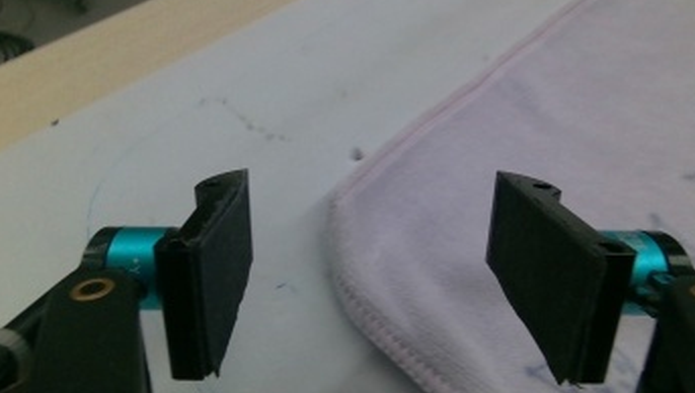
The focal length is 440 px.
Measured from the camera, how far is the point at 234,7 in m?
0.23

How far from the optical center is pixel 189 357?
0.07 m

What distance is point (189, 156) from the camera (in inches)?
6.57

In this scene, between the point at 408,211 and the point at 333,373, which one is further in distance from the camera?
the point at 408,211

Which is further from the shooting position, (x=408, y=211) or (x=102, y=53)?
(x=102, y=53)

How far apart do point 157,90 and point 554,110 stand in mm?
168

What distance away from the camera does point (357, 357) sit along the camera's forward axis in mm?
132

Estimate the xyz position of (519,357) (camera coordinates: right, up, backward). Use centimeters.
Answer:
(5.0, -4.7, -13.3)

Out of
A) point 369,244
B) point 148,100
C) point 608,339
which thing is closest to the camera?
point 608,339

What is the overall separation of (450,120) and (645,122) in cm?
8.0

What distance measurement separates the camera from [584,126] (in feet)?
0.60

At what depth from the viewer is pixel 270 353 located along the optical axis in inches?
5.15

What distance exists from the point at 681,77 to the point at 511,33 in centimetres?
7.6

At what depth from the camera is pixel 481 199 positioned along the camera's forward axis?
16.1 cm

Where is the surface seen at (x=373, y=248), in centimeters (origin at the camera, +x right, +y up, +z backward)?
(0.9, -1.7, -15.0)

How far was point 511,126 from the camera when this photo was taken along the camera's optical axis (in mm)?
180

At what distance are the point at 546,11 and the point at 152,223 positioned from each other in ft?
0.70

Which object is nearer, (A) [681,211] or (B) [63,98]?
(A) [681,211]

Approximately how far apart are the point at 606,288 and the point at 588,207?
0.341ft

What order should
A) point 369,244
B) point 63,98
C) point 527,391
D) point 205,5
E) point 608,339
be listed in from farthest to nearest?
point 205,5 > point 63,98 > point 369,244 > point 527,391 > point 608,339

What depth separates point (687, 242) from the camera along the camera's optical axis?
0.15 meters

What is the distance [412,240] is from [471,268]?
21mm

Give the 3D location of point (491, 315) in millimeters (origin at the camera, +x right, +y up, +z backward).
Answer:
(44, -37, -139)
